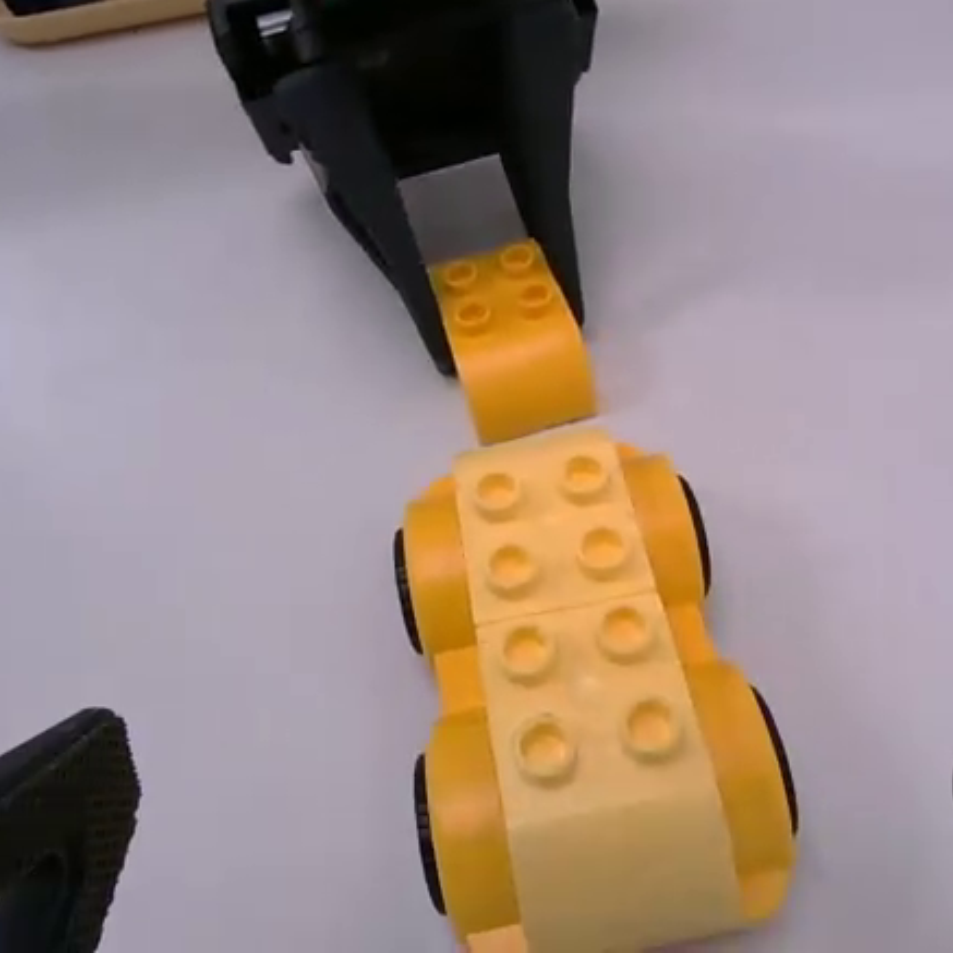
| the yellow block at (513, 330) target offset from the gripper tips | left by 1cm, up by 0cm and forward by 14cm |
